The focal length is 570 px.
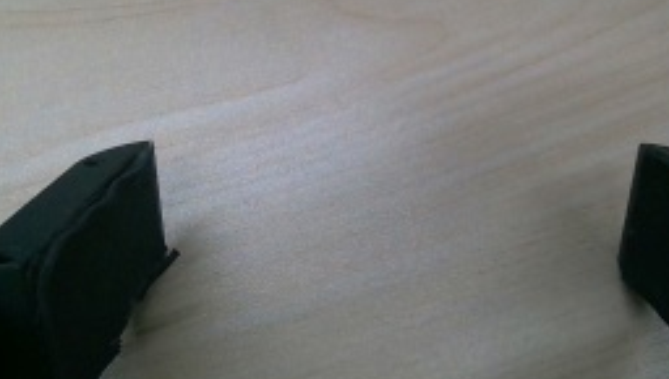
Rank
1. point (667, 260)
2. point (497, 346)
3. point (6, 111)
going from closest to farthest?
point (667, 260)
point (497, 346)
point (6, 111)

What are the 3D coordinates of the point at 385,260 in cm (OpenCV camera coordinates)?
(0.9, 1.3, 10.4)

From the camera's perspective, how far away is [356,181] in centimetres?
11.0

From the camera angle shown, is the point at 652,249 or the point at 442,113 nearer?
the point at 652,249

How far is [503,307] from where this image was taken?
10.0 cm

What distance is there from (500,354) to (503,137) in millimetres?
42

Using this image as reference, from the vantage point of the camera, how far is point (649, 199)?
0.080 meters

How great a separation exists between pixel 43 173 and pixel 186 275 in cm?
3.7

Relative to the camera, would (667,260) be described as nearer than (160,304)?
Yes

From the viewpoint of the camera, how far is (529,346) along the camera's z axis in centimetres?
9.7

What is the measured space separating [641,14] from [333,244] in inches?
3.50

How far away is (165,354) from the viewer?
98 mm

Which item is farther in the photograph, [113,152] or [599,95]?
[599,95]

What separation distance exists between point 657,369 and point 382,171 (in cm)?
5.8

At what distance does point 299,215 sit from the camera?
0.353 feet

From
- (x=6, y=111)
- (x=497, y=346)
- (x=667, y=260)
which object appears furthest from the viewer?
(x=6, y=111)

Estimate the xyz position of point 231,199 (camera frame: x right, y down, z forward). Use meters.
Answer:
(-0.020, 0.002, 0.109)

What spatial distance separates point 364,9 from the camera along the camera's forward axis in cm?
12.8

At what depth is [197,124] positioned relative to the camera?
4.58 inches

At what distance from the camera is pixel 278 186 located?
110 mm

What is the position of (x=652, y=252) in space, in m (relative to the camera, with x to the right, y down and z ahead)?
(0.045, 0.009, 0.080)

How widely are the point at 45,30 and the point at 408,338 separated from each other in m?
0.104

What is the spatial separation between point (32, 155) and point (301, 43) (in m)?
0.060
